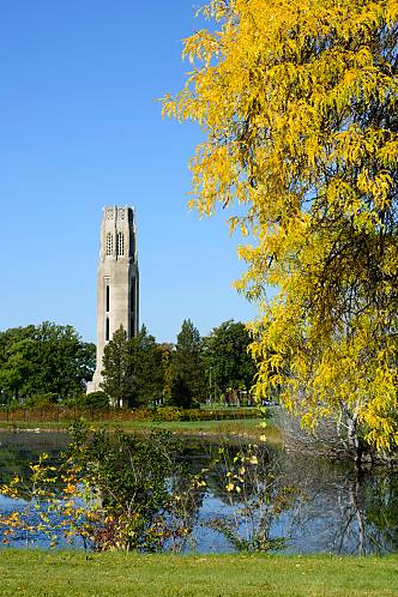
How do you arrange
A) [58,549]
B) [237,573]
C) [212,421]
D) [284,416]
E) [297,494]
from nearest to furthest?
[237,573], [58,549], [297,494], [284,416], [212,421]

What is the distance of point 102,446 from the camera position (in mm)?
15407

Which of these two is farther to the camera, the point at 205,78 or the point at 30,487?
the point at 30,487

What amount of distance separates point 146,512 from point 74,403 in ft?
182

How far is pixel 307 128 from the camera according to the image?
692 centimetres

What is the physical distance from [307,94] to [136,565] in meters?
6.81

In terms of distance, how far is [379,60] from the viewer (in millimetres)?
7326

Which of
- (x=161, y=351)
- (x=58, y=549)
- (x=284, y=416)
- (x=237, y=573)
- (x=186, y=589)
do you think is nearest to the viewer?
(x=186, y=589)

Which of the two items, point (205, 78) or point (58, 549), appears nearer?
point (205, 78)

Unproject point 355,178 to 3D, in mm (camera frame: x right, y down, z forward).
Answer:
(1301, -1002, 7319)

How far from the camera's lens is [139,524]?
13921mm

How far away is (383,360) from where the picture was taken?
8.24 meters

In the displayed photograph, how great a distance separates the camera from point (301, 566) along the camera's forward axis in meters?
11.7

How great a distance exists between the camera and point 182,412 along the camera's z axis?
6377 centimetres

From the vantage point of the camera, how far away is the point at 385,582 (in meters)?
10.4

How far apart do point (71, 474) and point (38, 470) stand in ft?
2.18

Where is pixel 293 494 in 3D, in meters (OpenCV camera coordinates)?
(2.23, 4.64, 21.03)

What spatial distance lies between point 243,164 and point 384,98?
1.27 metres

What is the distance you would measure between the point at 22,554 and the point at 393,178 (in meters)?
7.55

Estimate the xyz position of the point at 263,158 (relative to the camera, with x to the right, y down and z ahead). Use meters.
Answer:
(0.54, -1.19, 7.48)

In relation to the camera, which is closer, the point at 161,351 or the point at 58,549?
the point at 58,549

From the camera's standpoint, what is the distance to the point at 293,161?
23.9 ft

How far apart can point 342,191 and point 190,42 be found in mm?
1828
